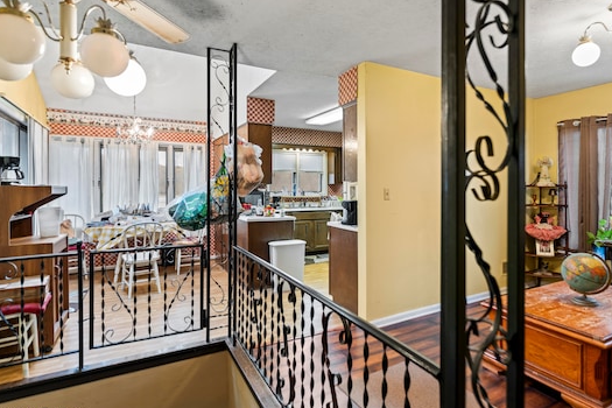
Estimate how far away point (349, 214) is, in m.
3.607
